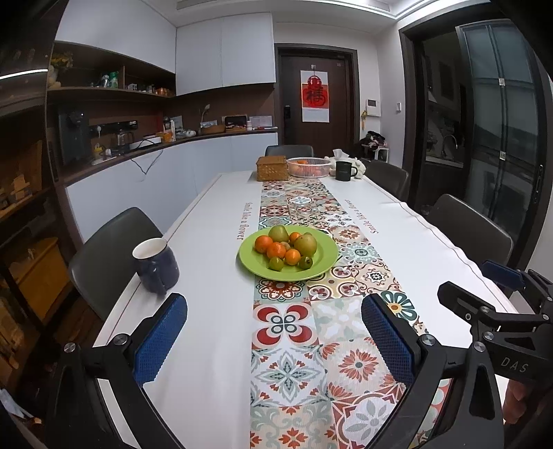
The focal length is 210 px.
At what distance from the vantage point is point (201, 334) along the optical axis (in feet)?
0.973

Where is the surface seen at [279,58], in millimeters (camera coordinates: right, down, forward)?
(55, -1976, 1773)

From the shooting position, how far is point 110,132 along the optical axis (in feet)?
3.687

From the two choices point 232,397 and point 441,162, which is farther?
point 441,162

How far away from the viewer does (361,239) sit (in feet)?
1.729

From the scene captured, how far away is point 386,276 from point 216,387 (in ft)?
1.222

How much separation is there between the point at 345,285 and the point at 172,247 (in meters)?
0.445

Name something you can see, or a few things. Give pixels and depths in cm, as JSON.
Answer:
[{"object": "woven wicker box", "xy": [272, 168], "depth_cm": 102.9}, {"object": "long white table", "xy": [207, 276], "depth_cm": 42.3}, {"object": "dark blue glazed mug", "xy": [156, 264], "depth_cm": 34.7}, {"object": "white lattice basket", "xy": [308, 166], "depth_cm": 104.6}, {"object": "round plate", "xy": [321, 263], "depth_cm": 42.8}, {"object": "patterned tile-print runner", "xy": [294, 328], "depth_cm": 30.6}]

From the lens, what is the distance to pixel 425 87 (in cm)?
125.3

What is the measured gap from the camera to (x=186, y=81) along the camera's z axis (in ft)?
5.177

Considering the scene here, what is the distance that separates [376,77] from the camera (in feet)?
5.841

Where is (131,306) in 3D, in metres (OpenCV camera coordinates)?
(-0.283, 0.143, 0.337)

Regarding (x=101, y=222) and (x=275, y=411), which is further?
(x=101, y=222)

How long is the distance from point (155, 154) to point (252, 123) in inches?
47.09

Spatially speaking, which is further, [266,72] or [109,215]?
[266,72]

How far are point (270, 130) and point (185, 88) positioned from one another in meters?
0.996

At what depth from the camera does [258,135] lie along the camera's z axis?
191.8 centimetres

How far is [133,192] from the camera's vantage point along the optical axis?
1044 mm
